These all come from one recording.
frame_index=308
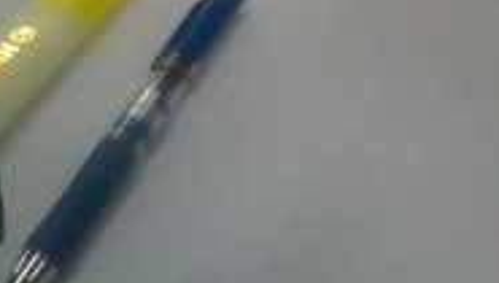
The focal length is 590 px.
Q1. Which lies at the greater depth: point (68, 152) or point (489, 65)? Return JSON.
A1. {"estimate": "point (489, 65)"}

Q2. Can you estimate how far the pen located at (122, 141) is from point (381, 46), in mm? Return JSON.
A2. {"estimate_mm": 106}

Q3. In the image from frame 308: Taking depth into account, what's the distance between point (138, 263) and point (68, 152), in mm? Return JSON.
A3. {"estimate_mm": 42}

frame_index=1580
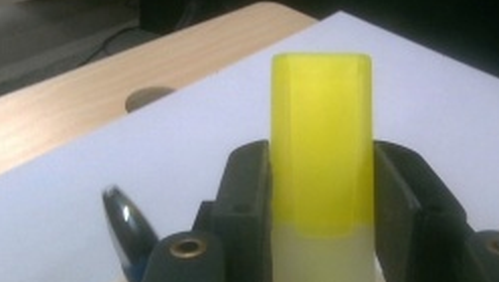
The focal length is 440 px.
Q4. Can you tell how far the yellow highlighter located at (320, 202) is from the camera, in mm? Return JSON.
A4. {"estimate_mm": 85}

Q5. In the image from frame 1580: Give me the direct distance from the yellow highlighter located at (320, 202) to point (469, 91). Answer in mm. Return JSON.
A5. {"estimate_mm": 358}

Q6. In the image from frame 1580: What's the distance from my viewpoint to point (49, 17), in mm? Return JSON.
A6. {"estimate_mm": 1817}

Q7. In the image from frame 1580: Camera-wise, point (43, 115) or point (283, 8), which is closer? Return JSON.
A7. {"estimate": "point (43, 115)"}

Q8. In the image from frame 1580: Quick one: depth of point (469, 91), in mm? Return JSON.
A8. {"estimate_mm": 385}

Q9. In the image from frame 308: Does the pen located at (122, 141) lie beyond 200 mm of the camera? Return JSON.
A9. {"estimate": false}

